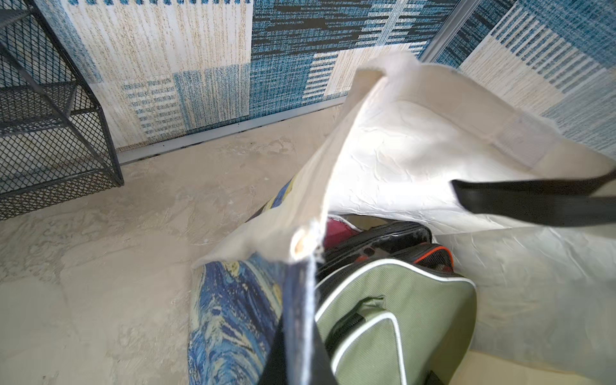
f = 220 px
Are the camera and the surface at (x=142, y=361) more than 40 centimeters apart? Return a boolean.
False
Which of the surface at (x=292, y=51) and the surface at (x=189, y=365) is at the front, depth-wise? Tell me briefly.
the surface at (x=189, y=365)
Is the surface at (x=197, y=187) nearer the camera than the surface at (x=282, y=130), or is it the reverse? Answer in a sentence.
The surface at (x=197, y=187) is nearer the lens.
Tell me the distance from the viewpoint to the surface at (x=243, y=144). Tell me briefly.
41.0 centimeters from the camera.
Tell me the distance from the camera to the surface at (x=139, y=148). Tell me briefly.
Looks like 35.9 centimeters.
